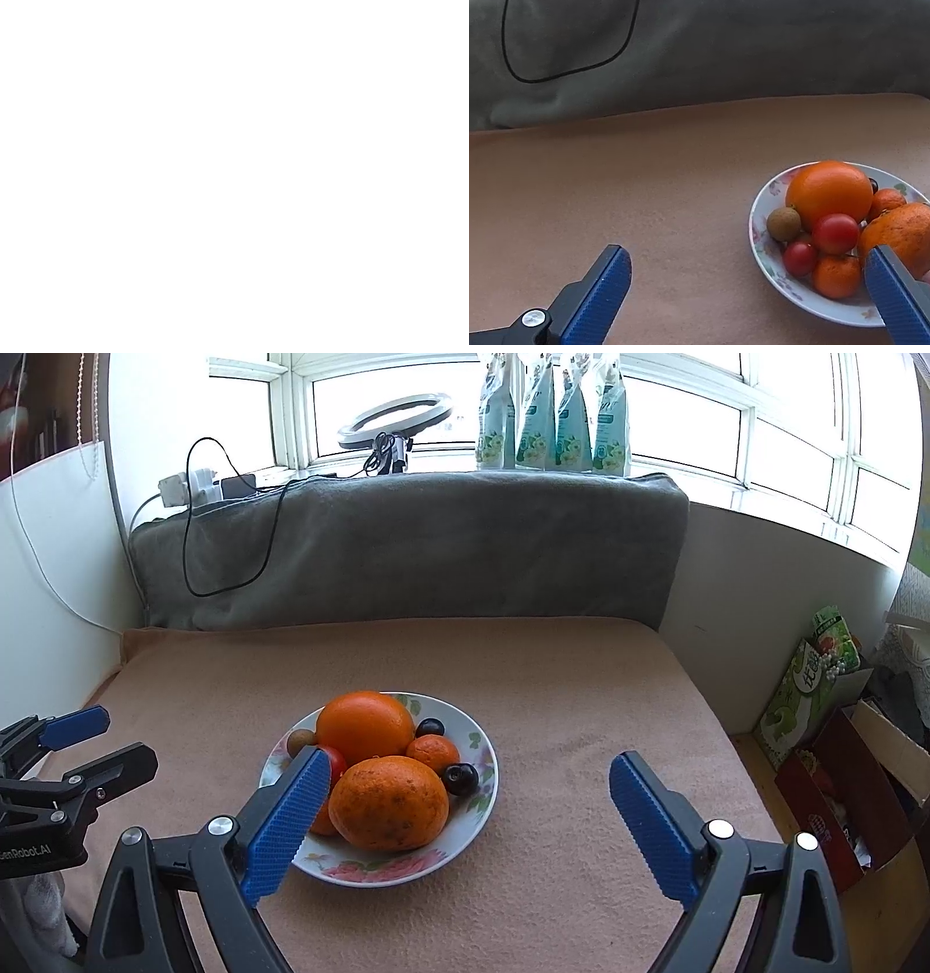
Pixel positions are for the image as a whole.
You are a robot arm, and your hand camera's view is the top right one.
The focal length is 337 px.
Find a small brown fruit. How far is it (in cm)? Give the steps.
Location: (783, 223)
Edges: (767, 230), (800, 219)
Apparent size = sqrt((800 - 767)^2 + (230 - 219)^2) = 35 px
Real size: about 2.6 cm
Depth = focal length * real size / apparent size = 337 * 2.6 / 35 = 25.0 cm
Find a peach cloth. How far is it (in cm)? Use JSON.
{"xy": [591, 188], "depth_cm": 31.6}
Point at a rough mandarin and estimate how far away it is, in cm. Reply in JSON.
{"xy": [908, 234], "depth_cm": 20.7}
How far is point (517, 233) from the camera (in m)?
0.259
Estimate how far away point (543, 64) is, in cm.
32.5
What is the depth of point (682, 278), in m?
0.251
